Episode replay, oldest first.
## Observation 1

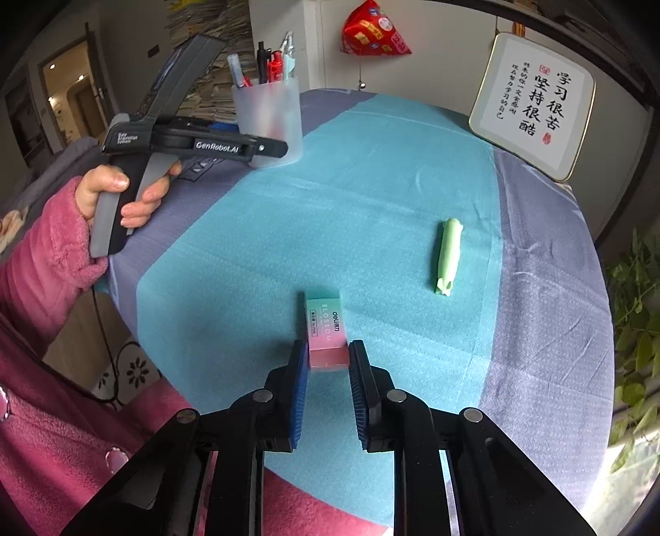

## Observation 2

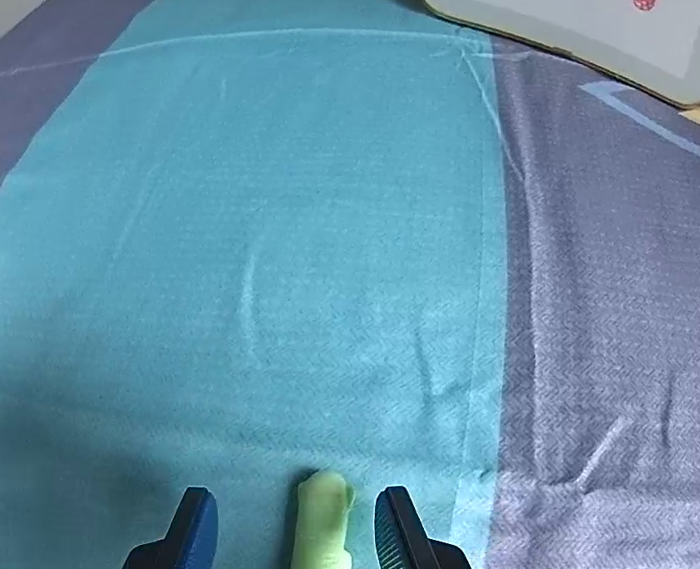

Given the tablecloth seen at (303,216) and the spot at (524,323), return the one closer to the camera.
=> spot at (524,323)
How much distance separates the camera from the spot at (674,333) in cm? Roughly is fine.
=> 16
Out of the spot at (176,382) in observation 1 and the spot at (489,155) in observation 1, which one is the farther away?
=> spot at (489,155) in observation 1
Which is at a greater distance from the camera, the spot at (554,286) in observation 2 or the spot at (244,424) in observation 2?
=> spot at (554,286) in observation 2
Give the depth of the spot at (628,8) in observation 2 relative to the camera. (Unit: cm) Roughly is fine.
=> 23
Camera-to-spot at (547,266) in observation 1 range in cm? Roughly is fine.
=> 16
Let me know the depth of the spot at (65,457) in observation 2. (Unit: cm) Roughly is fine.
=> 14
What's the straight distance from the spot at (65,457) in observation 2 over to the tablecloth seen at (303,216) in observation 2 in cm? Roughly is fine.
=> 12
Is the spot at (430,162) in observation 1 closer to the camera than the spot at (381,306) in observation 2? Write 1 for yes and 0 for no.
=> 0
